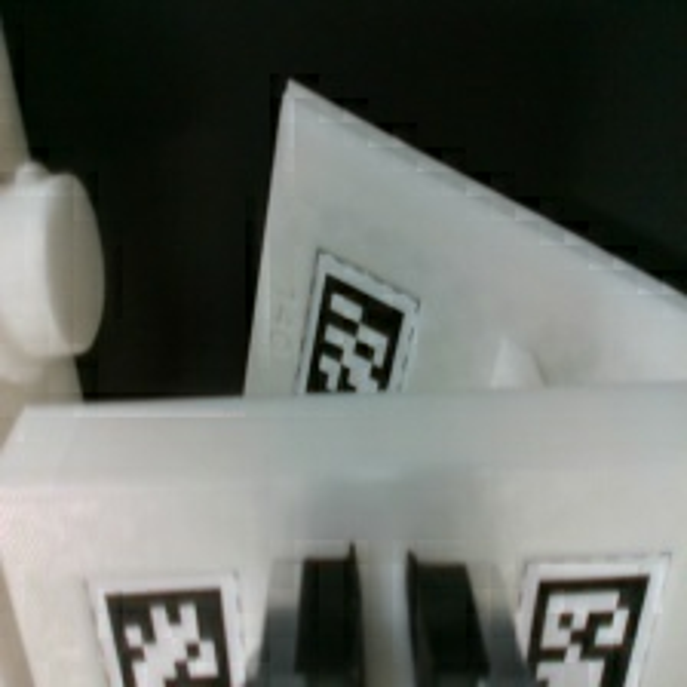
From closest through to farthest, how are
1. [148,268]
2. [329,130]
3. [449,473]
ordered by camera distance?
[449,473] < [329,130] < [148,268]

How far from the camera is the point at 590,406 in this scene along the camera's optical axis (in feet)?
0.238

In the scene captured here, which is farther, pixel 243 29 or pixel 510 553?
pixel 243 29

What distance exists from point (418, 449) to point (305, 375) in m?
0.058

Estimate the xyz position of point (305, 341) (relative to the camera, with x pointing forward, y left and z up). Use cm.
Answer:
(12.0, 1.1, -0.1)

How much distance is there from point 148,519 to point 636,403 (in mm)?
72

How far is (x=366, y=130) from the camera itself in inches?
4.40

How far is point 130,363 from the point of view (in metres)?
0.138

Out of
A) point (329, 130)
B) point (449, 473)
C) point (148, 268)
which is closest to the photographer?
point (449, 473)

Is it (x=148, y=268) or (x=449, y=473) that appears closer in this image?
(x=449, y=473)

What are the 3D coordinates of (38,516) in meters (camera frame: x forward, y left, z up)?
(0.066, 0.042, -0.014)

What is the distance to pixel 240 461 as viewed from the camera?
0.223 ft

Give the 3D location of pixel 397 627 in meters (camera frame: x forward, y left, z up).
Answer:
(0.072, -0.007, -0.024)

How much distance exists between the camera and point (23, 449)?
6.9cm

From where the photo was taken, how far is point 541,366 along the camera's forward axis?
11.8cm

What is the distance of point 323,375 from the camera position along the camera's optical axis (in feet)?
0.402

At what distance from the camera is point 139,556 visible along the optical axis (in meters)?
0.069

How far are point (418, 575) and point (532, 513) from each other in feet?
0.055

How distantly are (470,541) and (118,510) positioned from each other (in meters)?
0.049

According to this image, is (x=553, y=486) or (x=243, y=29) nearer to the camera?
(x=553, y=486)

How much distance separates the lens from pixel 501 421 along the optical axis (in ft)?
0.234

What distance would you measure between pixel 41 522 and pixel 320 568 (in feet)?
0.126

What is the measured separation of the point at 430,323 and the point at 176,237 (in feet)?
0.222
